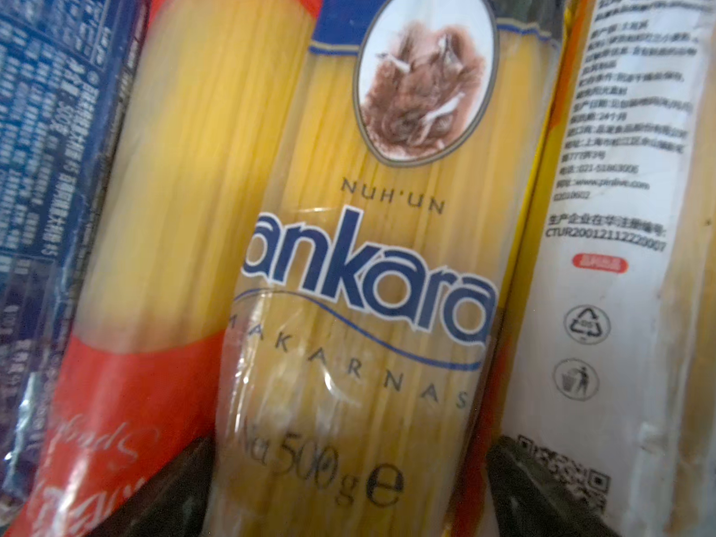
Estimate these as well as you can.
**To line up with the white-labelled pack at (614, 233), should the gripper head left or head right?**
Right

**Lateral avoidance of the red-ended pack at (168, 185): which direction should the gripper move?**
Right

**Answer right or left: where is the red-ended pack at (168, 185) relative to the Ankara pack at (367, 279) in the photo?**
Left

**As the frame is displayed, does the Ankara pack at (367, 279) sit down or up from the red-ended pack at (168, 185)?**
Down

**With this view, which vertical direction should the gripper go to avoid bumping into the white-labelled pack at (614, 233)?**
Down

